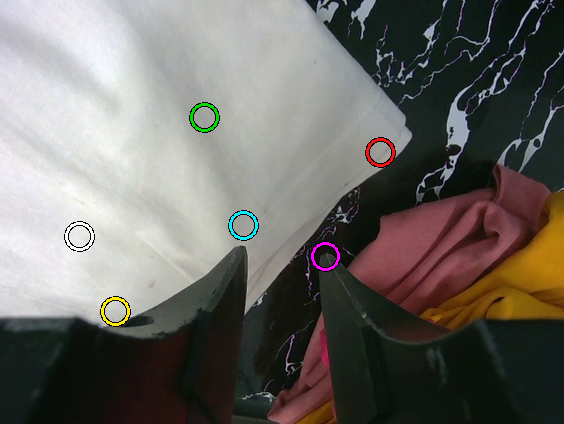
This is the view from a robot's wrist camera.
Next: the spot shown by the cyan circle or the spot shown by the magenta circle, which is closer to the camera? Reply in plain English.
The spot shown by the magenta circle is in front.
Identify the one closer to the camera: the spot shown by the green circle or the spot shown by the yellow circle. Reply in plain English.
The spot shown by the green circle, by the look of it.
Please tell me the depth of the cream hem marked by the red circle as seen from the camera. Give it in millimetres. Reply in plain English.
Close to 162 millimetres.
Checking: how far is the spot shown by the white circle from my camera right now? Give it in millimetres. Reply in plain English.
Maybe 161 millimetres.
